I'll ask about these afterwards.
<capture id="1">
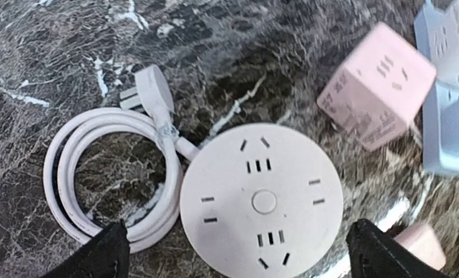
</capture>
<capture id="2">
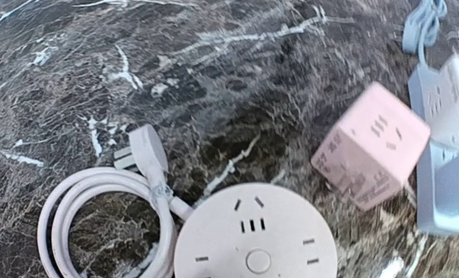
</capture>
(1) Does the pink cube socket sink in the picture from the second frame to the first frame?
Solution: no
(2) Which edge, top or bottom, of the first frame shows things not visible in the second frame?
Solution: bottom
